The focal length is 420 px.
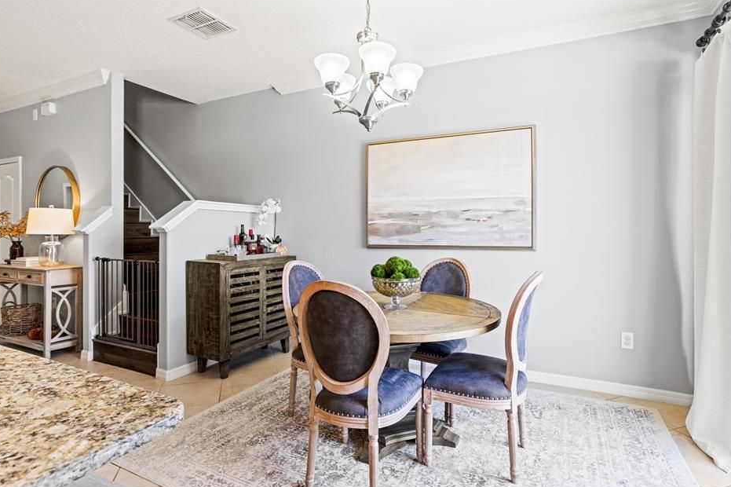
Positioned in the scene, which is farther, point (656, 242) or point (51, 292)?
point (51, 292)

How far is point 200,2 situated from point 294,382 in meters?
2.51

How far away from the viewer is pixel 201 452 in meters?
2.24

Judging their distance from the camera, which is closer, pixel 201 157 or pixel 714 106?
pixel 714 106

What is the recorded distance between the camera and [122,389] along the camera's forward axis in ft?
2.54

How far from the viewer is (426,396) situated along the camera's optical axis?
201 centimetres

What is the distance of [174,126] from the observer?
5.10 meters

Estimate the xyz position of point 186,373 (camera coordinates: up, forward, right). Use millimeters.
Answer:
(-1070, 3516, -1471)

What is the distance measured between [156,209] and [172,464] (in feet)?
13.1

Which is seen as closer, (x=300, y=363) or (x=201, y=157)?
(x=300, y=363)

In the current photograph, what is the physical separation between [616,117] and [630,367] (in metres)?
1.74

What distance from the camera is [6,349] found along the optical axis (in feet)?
3.42

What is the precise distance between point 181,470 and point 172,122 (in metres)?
4.21

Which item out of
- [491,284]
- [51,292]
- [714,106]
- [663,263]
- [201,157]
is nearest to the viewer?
[714,106]

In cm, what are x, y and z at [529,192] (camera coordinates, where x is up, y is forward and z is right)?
(38, 312, 123)

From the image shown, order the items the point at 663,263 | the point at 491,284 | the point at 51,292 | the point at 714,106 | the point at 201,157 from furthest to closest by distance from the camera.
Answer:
the point at 201,157 → the point at 51,292 → the point at 491,284 → the point at 663,263 → the point at 714,106

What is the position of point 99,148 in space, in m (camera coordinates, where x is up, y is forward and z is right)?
(0.92, 4.20, -2.60)

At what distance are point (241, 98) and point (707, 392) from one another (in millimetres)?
4590

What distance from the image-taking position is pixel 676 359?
2755 mm

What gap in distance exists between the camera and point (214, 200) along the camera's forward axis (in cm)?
483

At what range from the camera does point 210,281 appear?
3.41 m

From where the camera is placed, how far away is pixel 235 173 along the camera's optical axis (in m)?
4.61

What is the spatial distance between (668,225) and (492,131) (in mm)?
1363
